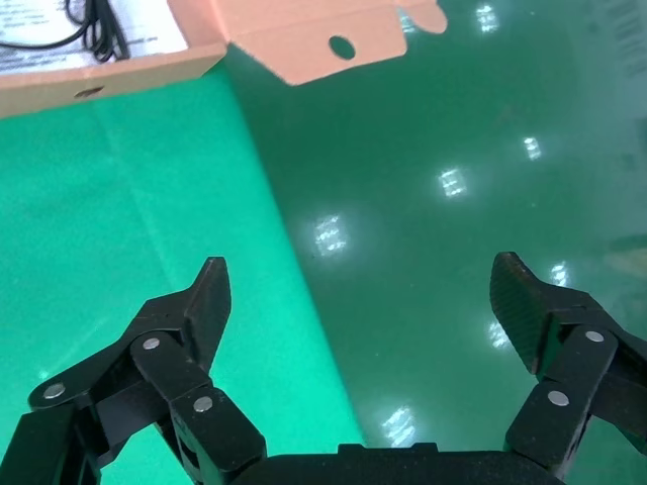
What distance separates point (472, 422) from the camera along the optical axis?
1.608 feet

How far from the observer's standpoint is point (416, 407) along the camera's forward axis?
0.441 meters

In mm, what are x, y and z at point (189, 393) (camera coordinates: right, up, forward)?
(-26, -30, 87)

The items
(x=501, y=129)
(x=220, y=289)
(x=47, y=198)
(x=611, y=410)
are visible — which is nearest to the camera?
(x=611, y=410)

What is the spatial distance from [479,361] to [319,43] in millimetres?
387

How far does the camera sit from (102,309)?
0.285m

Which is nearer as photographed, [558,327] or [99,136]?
[558,327]

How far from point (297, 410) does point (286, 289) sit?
0.100 metres

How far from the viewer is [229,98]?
35.7 cm

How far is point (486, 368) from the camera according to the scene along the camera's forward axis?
1.686 ft

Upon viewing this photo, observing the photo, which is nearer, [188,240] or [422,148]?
[188,240]

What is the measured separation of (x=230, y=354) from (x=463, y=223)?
31.5 cm

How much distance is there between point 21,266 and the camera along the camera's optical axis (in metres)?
0.265

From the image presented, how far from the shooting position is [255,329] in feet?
1.138

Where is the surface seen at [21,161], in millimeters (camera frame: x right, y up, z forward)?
(-183, 49, 269)

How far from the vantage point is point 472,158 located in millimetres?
536

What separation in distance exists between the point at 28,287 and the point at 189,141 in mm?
145

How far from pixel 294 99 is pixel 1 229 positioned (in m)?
0.244

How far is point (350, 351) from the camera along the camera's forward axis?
1.314ft

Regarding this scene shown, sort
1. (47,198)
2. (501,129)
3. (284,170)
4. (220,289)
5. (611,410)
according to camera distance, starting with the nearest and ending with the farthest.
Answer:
(611,410)
(220,289)
(47,198)
(284,170)
(501,129)

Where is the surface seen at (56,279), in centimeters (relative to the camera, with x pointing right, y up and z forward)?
(-16.5, -2.3, 27.3)

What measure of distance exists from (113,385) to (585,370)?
0.332 ft
